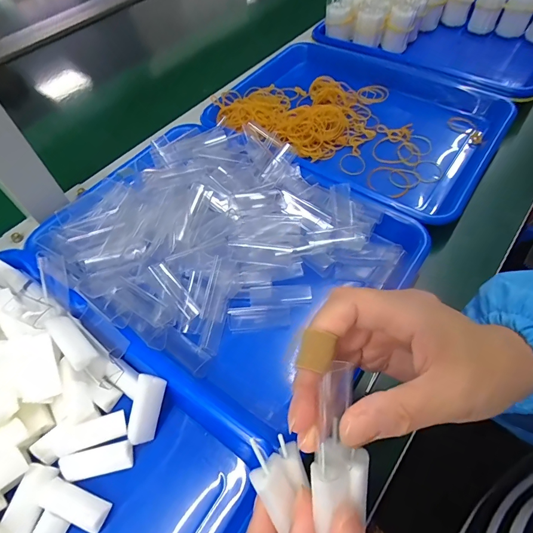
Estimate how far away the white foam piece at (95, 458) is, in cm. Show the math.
Endpoints: (60, 471), (133, 452)
Actual span ≈ 5.3 cm
Apparent span = √((133 − 60)² + (471 − 452)²) = 75 px
Focal length ≈ 350 px
Depth = focal length × actual span ÷ apparent span = 350 × 5.3 ÷ 75 = 24.7 cm
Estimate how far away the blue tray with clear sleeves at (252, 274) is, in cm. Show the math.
Endpoints: (33, 235), (286, 427)
Actual span ≈ 29.8 cm
Apparent span = √((286 − 33)² + (427 − 235)²) = 318 px
Depth = focal length × actual span ÷ apparent span = 350 × 29.8 ÷ 318 = 32.8 cm
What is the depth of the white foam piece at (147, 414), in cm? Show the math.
Endpoints: (152, 375), (135, 445)
Actual span ≈ 5.2 cm
Apparent span = √((152 − 135)² + (445 − 375)²) = 72 px
Depth = focal length × actual span ÷ apparent span = 350 × 5.2 ÷ 72 = 25.3 cm
